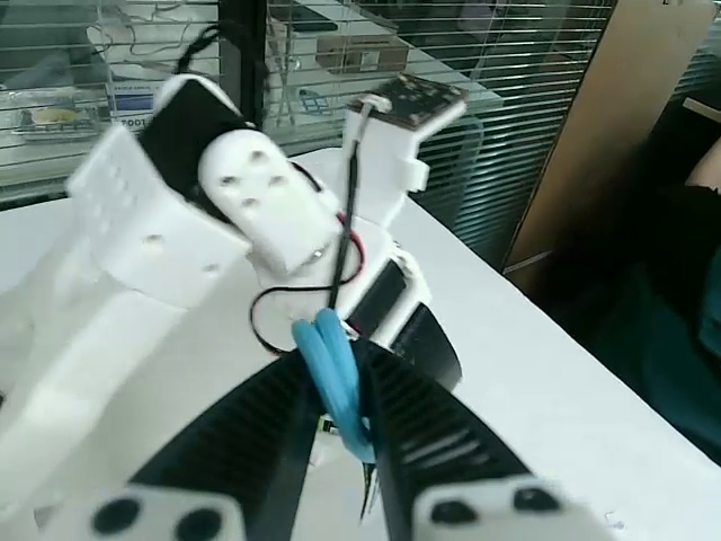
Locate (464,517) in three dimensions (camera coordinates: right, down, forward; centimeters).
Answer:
(1.4, 3.6, 7.4)

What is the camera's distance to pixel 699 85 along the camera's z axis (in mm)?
1360

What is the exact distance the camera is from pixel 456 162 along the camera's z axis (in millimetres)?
1065

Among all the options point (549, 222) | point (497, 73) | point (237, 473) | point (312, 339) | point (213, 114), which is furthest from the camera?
point (549, 222)

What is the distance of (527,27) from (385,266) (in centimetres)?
88.3

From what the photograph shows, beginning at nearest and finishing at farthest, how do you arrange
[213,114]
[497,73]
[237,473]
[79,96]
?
[237,473]
[213,114]
[79,96]
[497,73]

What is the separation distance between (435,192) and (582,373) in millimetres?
607

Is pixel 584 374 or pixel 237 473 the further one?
pixel 584 374

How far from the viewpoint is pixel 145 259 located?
0.534ft

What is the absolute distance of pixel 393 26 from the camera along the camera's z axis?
782 mm

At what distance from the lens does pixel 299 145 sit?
824 millimetres

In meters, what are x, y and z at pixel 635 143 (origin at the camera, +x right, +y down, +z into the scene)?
(0.703, -0.338, 1.356)

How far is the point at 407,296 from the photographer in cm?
21.4

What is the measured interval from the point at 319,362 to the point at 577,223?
1.467 metres

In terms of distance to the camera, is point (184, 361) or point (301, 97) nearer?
point (184, 361)

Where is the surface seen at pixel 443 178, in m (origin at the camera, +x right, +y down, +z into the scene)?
(0.152, -0.195, 1.075)

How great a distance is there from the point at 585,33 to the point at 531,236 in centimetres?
50.9

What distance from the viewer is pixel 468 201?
3.807 feet

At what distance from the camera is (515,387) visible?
1.762ft

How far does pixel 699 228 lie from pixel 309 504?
29.20 inches

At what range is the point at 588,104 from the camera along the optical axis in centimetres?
112.4

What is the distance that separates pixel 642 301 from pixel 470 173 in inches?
17.21

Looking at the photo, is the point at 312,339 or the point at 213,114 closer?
the point at 312,339
